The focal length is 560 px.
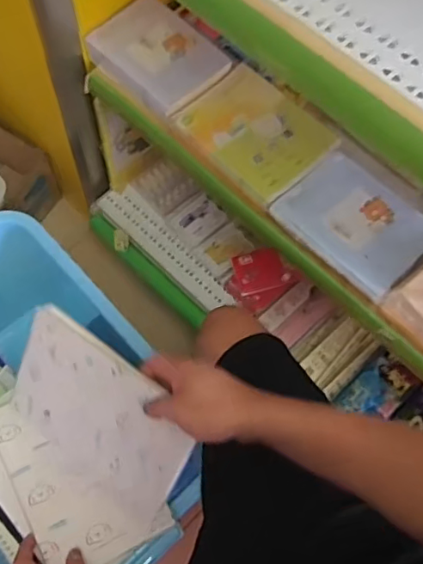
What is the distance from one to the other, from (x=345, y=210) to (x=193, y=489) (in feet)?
1.30

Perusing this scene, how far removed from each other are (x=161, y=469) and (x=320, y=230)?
1.206 feet

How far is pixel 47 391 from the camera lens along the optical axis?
1.884 feet

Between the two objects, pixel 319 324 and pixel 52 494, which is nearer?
pixel 52 494

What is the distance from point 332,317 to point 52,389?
1.882 feet

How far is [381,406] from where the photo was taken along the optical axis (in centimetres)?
93.2

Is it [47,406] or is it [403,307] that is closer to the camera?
[47,406]

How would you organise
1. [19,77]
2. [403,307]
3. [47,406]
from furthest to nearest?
[19,77] > [403,307] > [47,406]

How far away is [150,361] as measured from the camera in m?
0.53

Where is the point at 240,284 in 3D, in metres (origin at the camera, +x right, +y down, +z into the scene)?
(0.048, 0.007, 0.995)

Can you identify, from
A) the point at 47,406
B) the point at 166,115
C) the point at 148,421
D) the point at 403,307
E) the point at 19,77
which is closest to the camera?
the point at 148,421

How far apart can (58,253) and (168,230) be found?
37.1cm

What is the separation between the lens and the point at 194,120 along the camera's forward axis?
2.555 feet

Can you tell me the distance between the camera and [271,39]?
52.9 cm

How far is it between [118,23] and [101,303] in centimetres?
40.3

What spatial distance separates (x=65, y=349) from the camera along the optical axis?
1.812 feet

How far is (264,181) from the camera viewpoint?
741 mm

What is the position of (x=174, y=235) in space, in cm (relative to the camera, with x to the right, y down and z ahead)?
(-7.4, -8.7, 107.7)

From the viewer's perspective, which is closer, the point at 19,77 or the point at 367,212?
the point at 367,212

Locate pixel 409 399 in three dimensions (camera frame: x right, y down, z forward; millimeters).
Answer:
(323, 196, 936)

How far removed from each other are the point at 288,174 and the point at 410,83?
0.29 m

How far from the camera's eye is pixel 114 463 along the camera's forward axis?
21.88 inches

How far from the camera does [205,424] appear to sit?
0.47m
